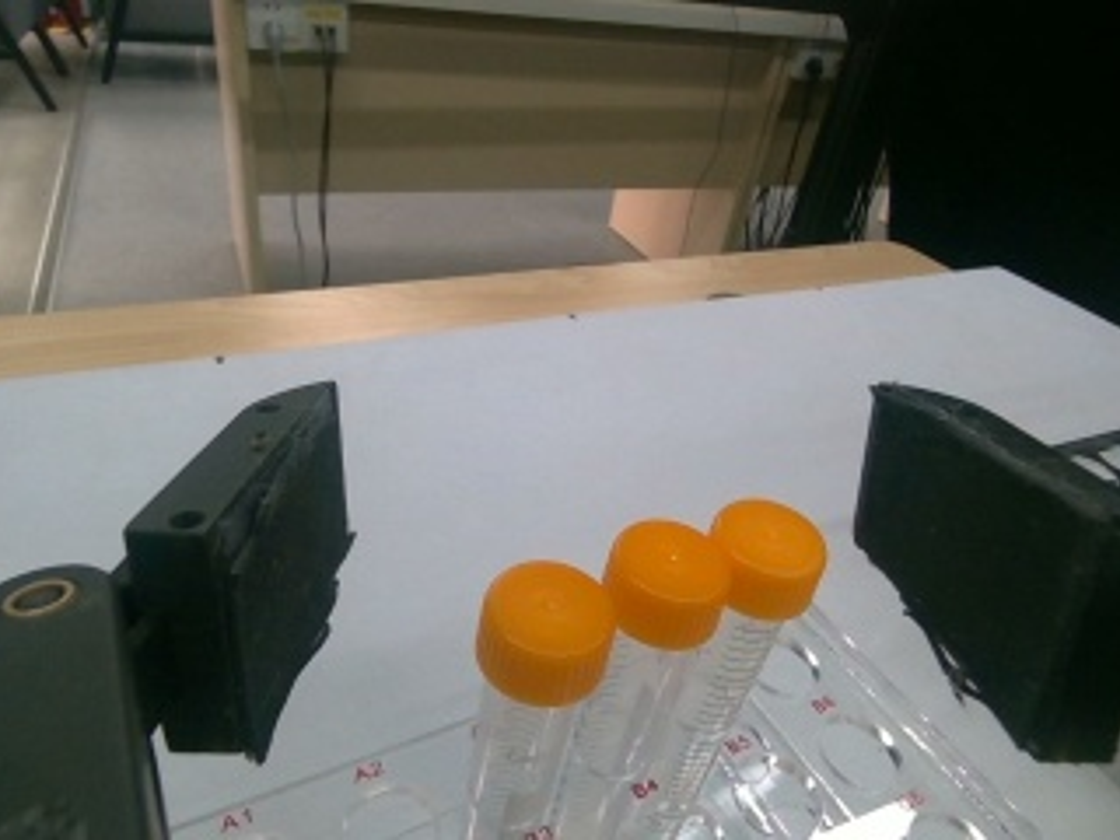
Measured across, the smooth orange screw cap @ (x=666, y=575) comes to 2.0cm.
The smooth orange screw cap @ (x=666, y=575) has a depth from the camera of 12.5cm.
